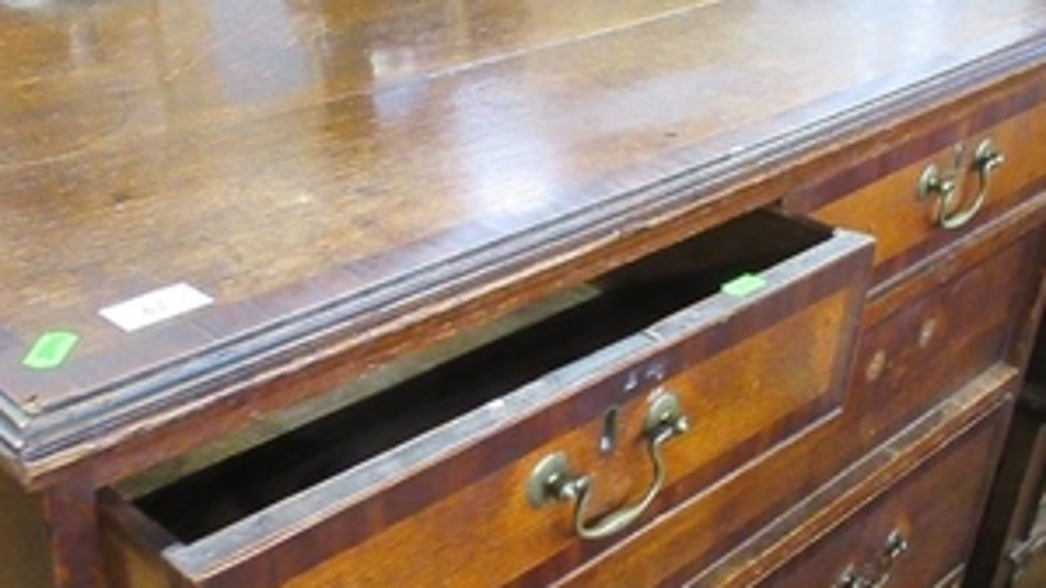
Give the depth of the brass ring pull at 578,484 relative to the camera. Measure in mm. Roughly 895 millimetres.
Give the depth of the open drawer at 463,484 relative to the camera. Measure in mm. Roughly 833 millimetres.
Give the depth of the spot at 351,337 relative to the camera. Measure in mm. Roughly 814 millimetres.
Give the depth of the spot at 166,197 relative to the camera. Measure in mm. Roughly 889 millimetres.
Give the depth of the spot at 131,337 relative to the camera. Measure in mm. Roughly 783 millimetres.
Give the depth of the spot at 341,243 relative to the camera. Measure in mm. Roughly 861 millimetres.
Measure the brass ring pull at 578,484 to the open drawer at 463,484, straight line. Measure in mm. It's about 83 millimetres.
